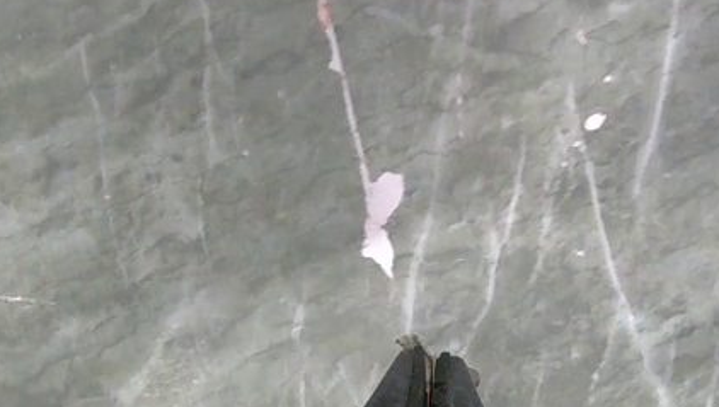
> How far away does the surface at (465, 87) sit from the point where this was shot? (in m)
0.238 meters
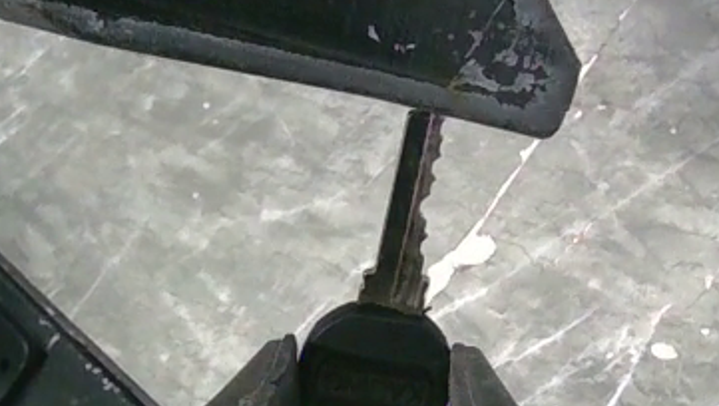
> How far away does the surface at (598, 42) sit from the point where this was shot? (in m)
0.337 meters
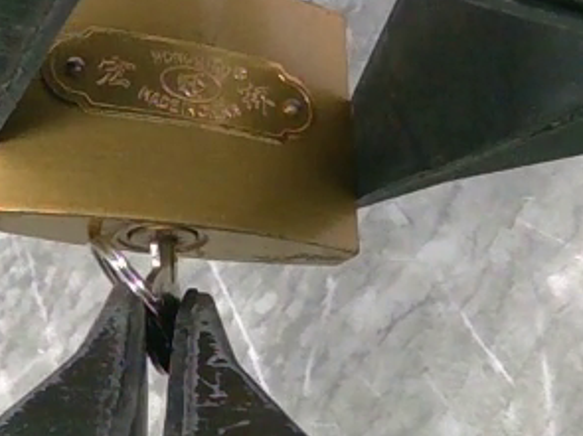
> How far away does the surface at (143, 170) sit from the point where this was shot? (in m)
0.135 meters
